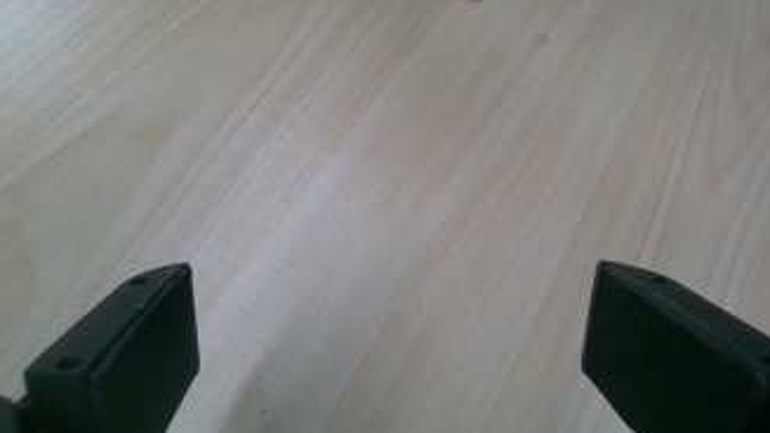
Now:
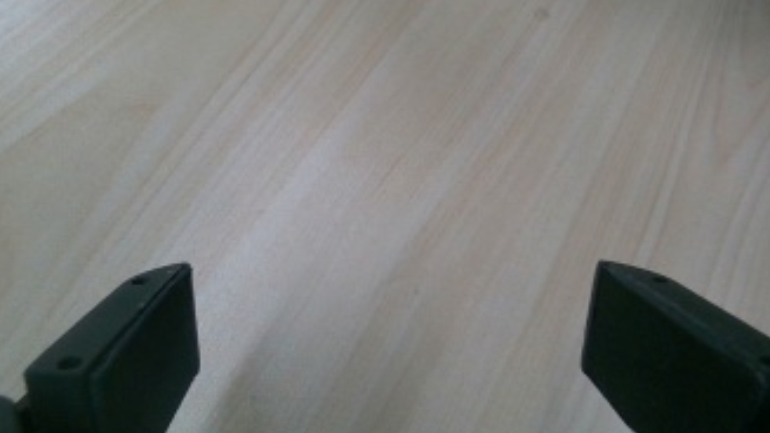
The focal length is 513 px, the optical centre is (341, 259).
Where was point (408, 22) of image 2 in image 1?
[412, 48]
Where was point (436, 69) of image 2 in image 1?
[439, 94]
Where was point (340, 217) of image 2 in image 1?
[346, 237]
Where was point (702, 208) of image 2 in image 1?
[697, 229]
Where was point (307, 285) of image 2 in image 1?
[315, 303]
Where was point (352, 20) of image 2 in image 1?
[358, 46]
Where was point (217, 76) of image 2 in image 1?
[229, 101]
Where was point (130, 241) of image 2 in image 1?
[146, 259]
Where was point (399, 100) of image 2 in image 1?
[403, 124]
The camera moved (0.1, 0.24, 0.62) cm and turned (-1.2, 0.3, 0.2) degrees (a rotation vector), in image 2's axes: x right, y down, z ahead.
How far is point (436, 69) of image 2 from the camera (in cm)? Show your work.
Same point in image 1: (439, 94)
Lens distortion: small
Corrected for the turn = (439, 94) rotated by (1.2, -0.3, -0.2) degrees = (436, 82)
Shift in y = 82 - 69 = 13 px
Pixels from centre = 82 - 259 = -177 px
Depth = (focal length × move down - pixels from centre × move ahead) / shift = (513 × 0.24 - (-177) × 0.62) / 13 = (123.12 - (-109.74)) / 13 = 232.86 / 13 = 17.9 cm
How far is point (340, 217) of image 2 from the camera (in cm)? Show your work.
Same point in image 1: (346, 237)
Lens distortion: small
Corrected for the turn = (346, 237) rotated by (1.2, -0.3, -0.2) degrees = (343, 226)
Shift in y = 226 - 217 = 9 px, too small to triangulate
Estimated depth ≈ 15.3 cm
